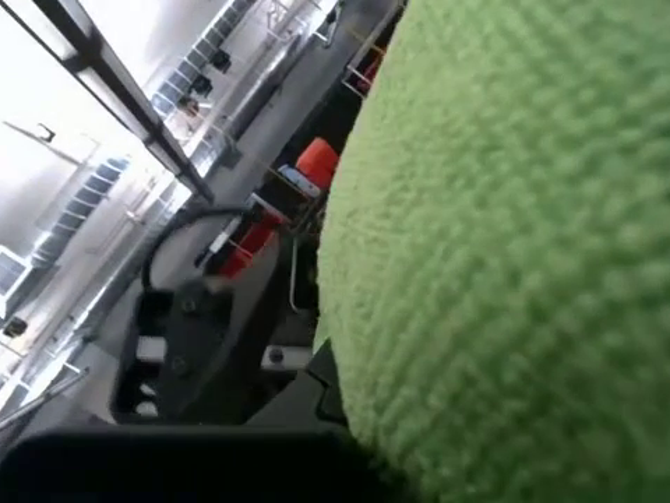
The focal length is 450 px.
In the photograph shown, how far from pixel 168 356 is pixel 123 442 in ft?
0.469

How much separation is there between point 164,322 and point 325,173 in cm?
215.5

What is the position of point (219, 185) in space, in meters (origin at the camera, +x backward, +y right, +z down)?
(-4.207, -1.074, -0.616)

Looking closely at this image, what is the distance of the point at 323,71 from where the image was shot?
4283 mm

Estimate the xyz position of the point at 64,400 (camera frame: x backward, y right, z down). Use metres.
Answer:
(-4.421, -2.686, 1.479)

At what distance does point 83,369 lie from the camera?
14.625 ft

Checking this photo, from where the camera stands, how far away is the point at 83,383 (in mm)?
4445

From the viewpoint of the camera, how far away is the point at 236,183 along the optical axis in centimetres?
421.0

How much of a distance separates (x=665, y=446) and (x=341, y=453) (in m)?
0.026

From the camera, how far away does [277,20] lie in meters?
4.054

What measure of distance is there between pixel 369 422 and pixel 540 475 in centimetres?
2.3

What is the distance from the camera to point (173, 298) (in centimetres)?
19.1

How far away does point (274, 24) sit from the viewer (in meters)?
4.049

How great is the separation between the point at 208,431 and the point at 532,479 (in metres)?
0.030

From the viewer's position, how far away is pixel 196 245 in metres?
4.002

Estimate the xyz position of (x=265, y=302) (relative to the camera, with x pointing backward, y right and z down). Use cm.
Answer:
(-13.8, -2.1, 1.6)

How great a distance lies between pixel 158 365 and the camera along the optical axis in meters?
0.180
